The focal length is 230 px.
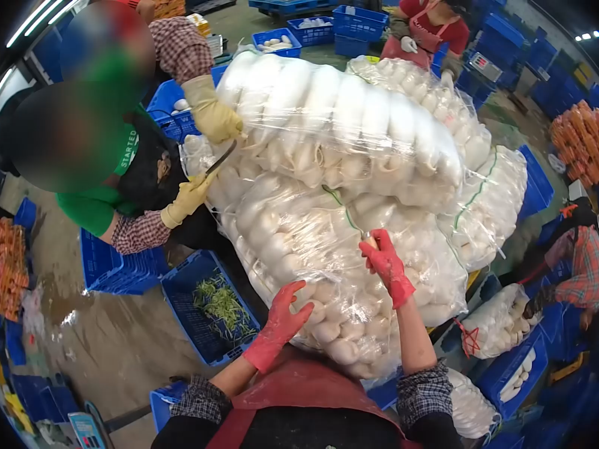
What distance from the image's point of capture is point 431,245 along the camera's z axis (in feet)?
1.979

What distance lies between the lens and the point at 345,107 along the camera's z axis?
0.497 m

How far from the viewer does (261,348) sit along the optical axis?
0.397m

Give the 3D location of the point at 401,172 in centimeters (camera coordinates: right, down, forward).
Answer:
(24.7, -12.7, 50.8)

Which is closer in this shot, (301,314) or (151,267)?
(301,314)

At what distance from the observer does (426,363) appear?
1.140ft

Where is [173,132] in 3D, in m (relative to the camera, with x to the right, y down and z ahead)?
(-0.719, -0.523, 1.087)

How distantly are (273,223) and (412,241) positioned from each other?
399 millimetres

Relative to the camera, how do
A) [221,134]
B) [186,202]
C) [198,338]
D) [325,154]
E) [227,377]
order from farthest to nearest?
[198,338]
[325,154]
[186,202]
[221,134]
[227,377]

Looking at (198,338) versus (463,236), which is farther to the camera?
(198,338)

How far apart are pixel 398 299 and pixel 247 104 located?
1.758 feet

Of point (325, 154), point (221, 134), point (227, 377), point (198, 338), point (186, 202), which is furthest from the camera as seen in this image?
point (198, 338)

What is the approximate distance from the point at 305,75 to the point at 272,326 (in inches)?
22.82

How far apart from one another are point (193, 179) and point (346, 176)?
392mm

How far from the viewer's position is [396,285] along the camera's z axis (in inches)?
15.73

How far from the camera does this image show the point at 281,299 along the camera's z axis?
0.450 metres

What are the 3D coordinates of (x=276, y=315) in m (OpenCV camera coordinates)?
(-0.046, 0.178, 0.427)

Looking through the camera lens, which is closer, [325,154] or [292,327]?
[292,327]

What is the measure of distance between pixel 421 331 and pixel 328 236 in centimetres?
33.7

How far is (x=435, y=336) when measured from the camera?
4.114ft

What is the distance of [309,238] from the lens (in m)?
0.596

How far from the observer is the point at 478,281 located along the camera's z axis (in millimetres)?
1211

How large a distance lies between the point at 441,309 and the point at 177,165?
0.958 metres
